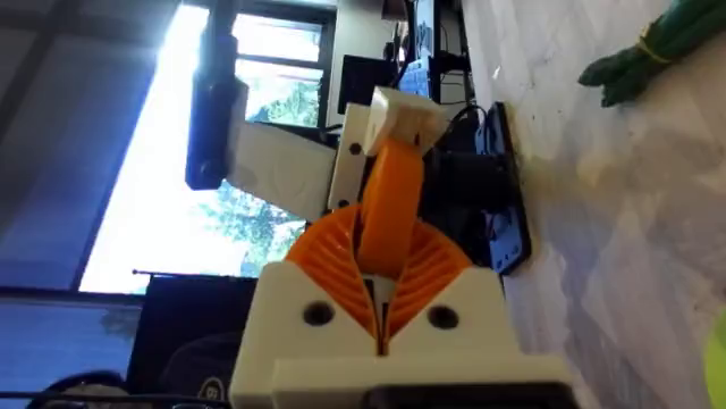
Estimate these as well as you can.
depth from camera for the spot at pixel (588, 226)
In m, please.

0.31 m

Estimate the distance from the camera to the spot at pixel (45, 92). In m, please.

1.96 m

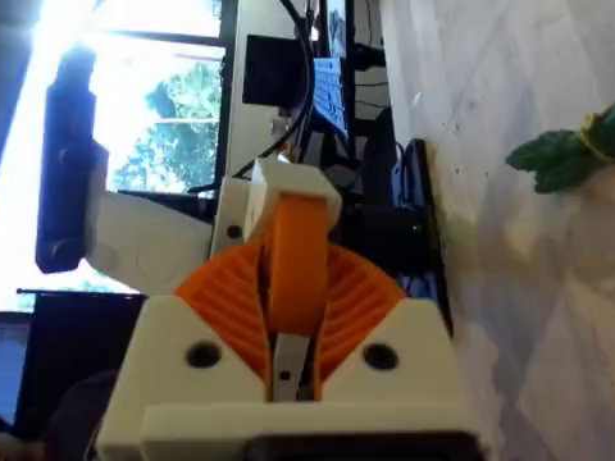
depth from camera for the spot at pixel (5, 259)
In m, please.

1.71 m

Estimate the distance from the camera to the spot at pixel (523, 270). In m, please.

0.29 m

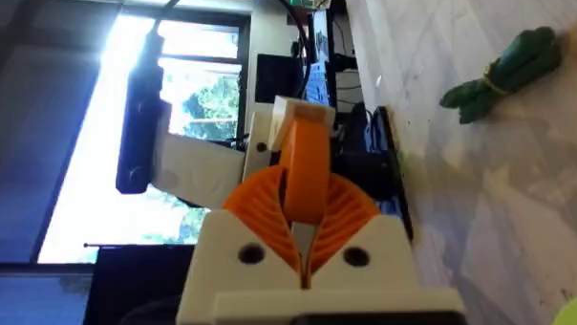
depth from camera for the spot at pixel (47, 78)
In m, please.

2.02 m

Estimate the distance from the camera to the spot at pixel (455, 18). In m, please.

0.32 m

